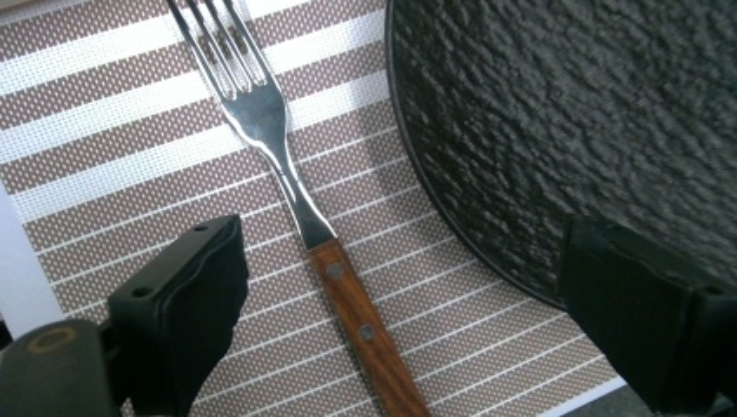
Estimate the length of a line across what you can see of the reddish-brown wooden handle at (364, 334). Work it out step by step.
Actual span ~ 1.4 cm
Endpoints: (350, 342), (383, 325)
Span in the image = sqrt((383 - 350)**2 + (342 - 325)**2) = 37 px
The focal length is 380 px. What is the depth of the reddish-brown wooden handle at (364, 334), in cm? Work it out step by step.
Depth = focal length * actual span / span in the image = 380 * 1.4 / 37 = 14.4 cm
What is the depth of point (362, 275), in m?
0.157
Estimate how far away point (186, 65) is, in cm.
14.3
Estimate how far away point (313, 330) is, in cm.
15.6
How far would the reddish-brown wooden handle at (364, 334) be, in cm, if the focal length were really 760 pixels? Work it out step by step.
Depth = focal length * actual span / span in the image = 760 * 1.4 / 37 = 28.8 cm
